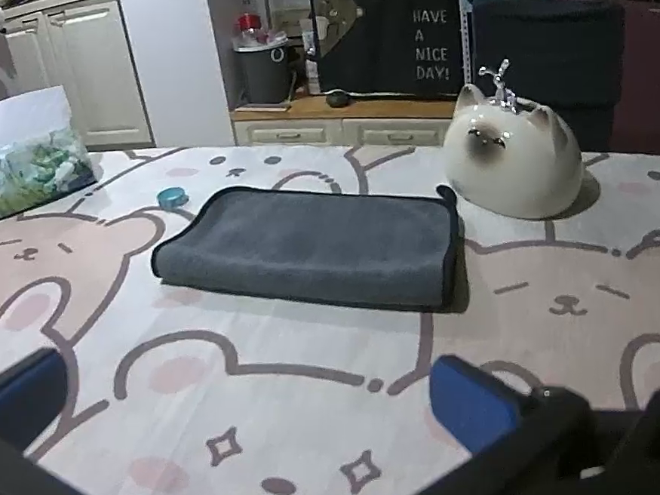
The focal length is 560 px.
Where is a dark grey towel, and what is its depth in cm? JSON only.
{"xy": [369, 251], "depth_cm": 55.2}
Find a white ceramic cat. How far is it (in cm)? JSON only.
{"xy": [512, 160], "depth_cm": 54.6}
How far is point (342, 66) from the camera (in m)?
2.307
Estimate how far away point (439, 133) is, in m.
2.189
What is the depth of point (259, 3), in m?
2.586
